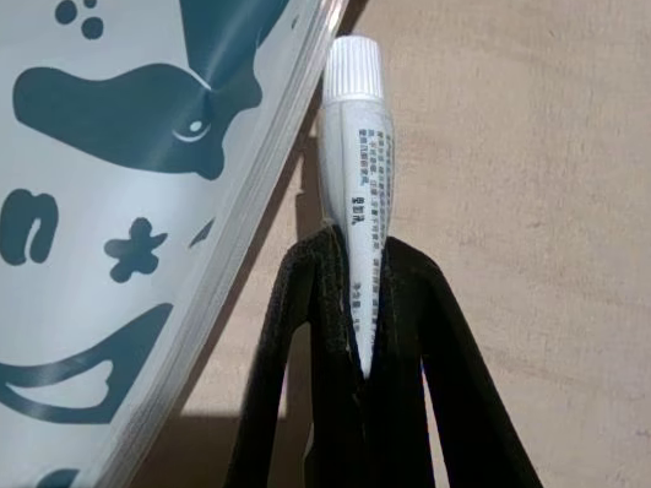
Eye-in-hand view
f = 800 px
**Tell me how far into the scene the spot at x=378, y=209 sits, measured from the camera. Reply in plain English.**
I'd say 12.1 centimetres.

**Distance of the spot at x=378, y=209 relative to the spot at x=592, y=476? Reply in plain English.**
Close to 7.3 centimetres.

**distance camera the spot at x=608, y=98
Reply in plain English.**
The spot at x=608, y=98 sits about 18.1 centimetres away.

